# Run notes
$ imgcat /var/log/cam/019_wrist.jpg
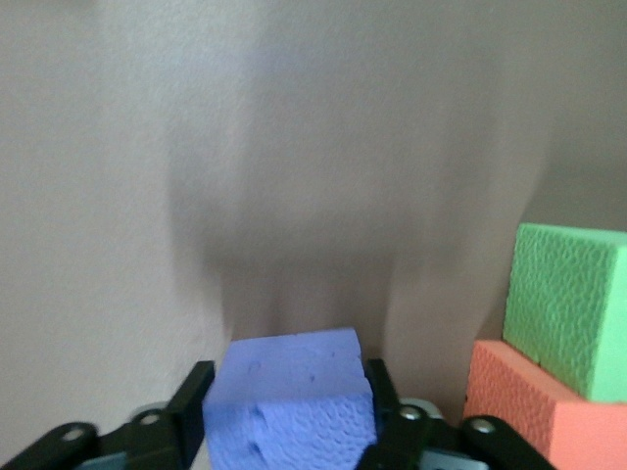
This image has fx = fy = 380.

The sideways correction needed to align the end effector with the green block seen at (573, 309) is 11 centimetres right.
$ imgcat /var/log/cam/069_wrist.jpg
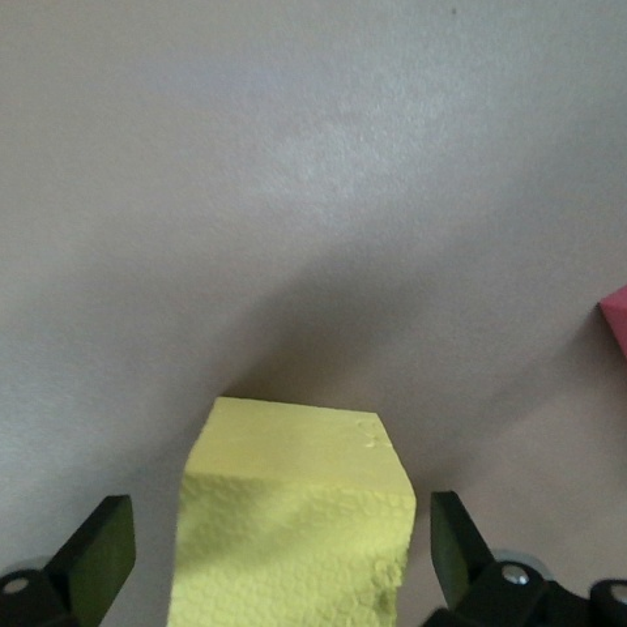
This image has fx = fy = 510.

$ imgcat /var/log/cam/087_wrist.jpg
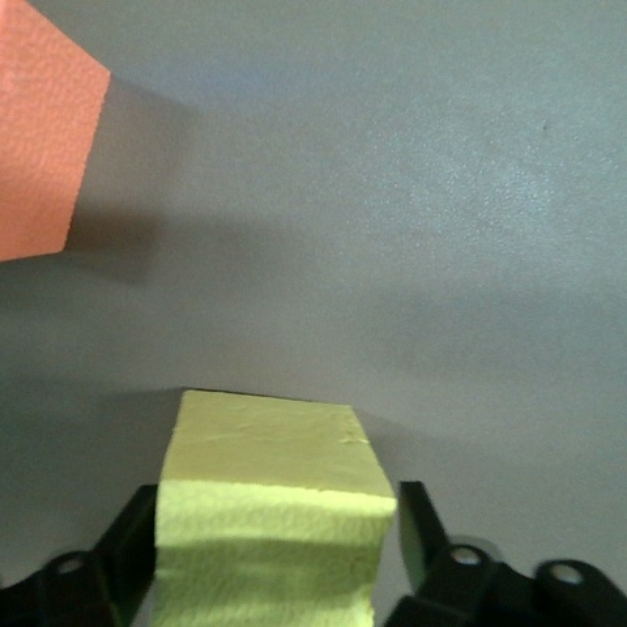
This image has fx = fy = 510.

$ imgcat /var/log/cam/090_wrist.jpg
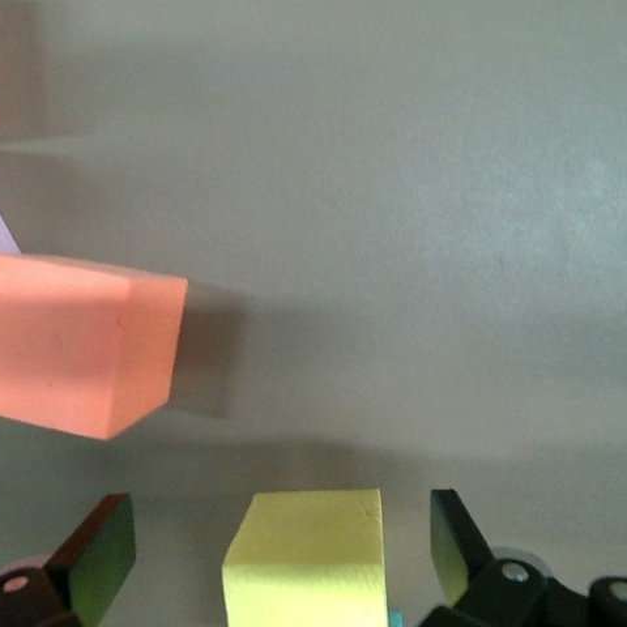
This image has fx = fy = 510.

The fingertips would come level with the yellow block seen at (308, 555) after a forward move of 1 centimetre.
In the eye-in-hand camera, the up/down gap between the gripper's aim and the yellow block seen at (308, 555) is 3 centimetres down.
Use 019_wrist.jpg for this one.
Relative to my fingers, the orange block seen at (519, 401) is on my right.
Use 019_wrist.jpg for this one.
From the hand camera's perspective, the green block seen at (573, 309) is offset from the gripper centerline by 3 centimetres up.
